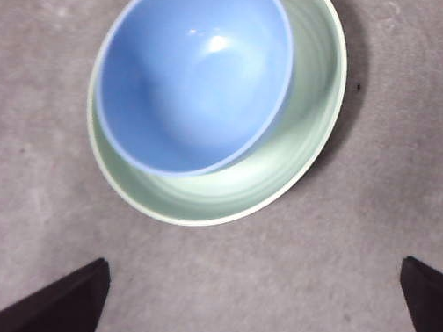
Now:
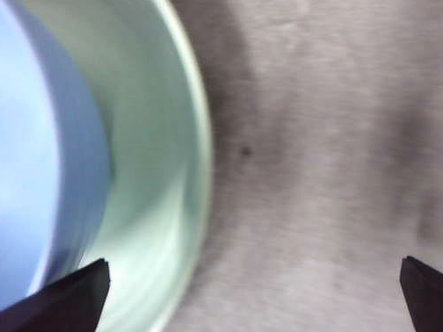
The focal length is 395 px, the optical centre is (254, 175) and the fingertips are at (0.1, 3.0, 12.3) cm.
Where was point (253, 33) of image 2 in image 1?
[368, 24]
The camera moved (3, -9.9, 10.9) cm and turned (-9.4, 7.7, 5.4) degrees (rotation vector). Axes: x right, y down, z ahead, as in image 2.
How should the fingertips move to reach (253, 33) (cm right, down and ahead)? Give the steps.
Match in image 1: (368, 24)
Lens distortion: small
Corrected for the turn = (368, 24) rotated by (9.4, -7.7, -5.4) degrees = (301, -59)
Shift in y = -59 − 33 = -92 px
Pixels from centre = -59 − 175 = -234 px
Depth = (focal length × move down − pixels from centre × move ahead) ÷ shift = (395 × (-9.9) − (-234) × 10.9) ÷ (-92) = (-3910.5 − (-2550.6)) ÷ (-92) = -1359.9 ÷ (-92) = 14.8 cm
Right of the camera = (x − centre x) × depth ÷ focal length = (253 − 254) × 14.8 ÷ 395 = 0.0 cm
Down from the camera = (y − centre y) × depth ÷ focal length = (33 − 175) × 14.8 ÷ 395 = -5.3 cm
From the fingertips = (right, down, depth) − fingertips = (0.0, -5.3, 14.8) − (0.1, 3.0, 12.3) = (-0.1, -8.3, 2.5) cm
Between the fingers? no
